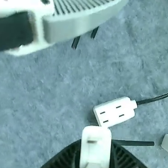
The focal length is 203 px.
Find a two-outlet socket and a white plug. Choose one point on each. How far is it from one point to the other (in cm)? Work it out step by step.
Two-outlet socket: at (115, 112), depth ~ 25.5 cm
White plug: at (94, 151), depth ~ 11.8 cm
Offset in the image plane ~ 2.6 cm
Depth offset = 25.5 - 11.8 = 13.7 cm
Distance = sqrt(offset in the image plane**2 + depth offset**2) = sqrt(2.6**2 + 13.7**2) = 13.9 cm
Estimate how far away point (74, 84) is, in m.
0.263
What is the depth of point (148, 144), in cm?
28.7
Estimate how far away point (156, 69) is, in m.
0.283
